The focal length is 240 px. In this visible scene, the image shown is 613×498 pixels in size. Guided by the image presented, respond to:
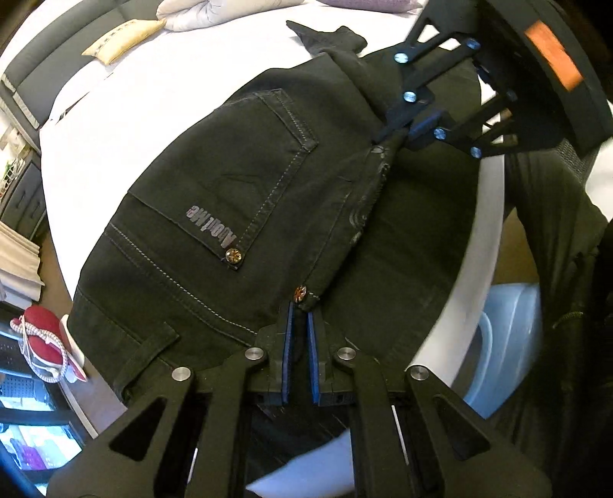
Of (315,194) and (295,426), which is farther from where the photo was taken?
(315,194)

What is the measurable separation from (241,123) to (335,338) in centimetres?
15.7

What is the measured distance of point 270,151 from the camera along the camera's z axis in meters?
0.15

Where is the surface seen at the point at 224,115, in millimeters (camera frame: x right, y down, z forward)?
(-61, -103, 155)

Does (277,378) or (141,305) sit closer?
(277,378)

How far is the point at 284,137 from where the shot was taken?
0.524ft

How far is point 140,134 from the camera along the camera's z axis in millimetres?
251

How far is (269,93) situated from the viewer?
172 mm

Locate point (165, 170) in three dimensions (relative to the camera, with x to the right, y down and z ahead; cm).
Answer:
(-9.3, -5.3, 13.4)

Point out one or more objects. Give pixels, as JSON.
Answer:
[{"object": "white bed", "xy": [134, 95]}, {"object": "pale blue plastic bin", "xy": [505, 337]}]

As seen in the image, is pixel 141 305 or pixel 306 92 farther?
pixel 306 92

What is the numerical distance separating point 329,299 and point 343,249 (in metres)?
0.03

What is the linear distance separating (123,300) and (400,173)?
0.687 feet

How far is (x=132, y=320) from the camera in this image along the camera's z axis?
0.10m

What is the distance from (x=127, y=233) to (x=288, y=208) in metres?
0.11

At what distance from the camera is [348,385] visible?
0.225 ft

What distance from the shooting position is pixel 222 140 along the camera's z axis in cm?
14.9

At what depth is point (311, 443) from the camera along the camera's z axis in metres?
0.10
